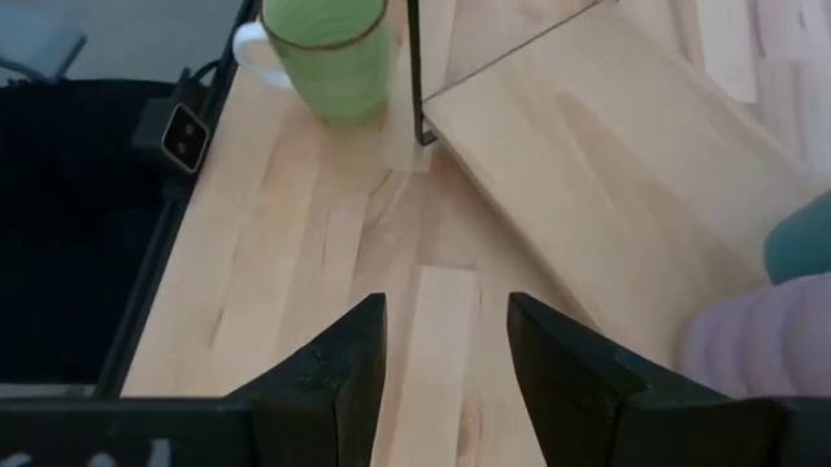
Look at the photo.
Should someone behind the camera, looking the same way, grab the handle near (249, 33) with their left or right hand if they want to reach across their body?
right

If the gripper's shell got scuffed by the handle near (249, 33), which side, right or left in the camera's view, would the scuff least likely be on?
right

